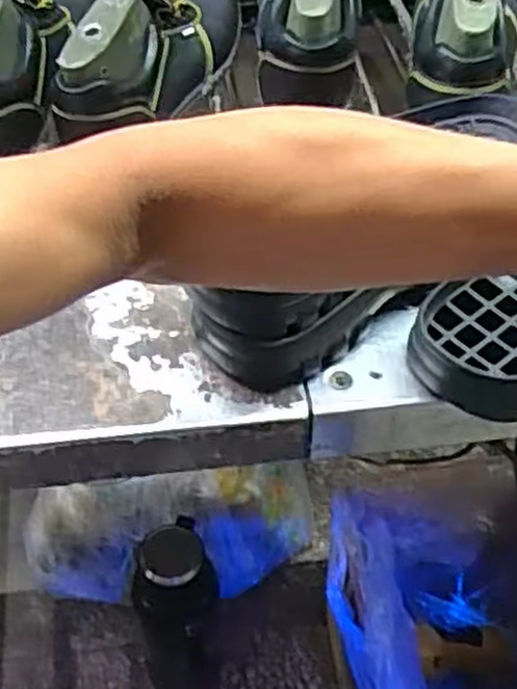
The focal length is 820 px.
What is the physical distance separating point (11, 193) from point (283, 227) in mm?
110

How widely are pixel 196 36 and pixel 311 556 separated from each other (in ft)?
2.484

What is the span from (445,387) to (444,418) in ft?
0.087

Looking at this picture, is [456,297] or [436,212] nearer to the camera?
[436,212]

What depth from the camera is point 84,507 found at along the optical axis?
99.0 cm

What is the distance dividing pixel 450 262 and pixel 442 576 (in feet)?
2.630

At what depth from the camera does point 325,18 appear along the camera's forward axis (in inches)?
25.11

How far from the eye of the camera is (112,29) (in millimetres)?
607

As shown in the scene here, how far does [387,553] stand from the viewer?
832 mm

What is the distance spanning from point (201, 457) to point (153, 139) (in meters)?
0.221

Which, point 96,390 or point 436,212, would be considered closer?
point 436,212

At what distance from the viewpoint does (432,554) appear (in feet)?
3.098

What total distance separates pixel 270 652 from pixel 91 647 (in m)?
0.235

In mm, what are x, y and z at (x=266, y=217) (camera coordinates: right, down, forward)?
(3, -52, 333)

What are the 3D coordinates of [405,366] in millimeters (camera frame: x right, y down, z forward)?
(88, 13, 503)

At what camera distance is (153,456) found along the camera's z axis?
0.486 metres

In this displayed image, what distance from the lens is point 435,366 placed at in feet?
1.558

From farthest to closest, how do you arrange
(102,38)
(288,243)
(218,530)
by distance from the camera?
(218,530) → (102,38) → (288,243)

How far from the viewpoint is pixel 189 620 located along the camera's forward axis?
0.871 m

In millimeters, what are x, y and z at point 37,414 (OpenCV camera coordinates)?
(-130, 41, 477)

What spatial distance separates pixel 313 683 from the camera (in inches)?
42.13

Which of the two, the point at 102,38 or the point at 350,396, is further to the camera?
the point at 102,38

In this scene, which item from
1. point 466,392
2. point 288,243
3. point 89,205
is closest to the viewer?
point 89,205
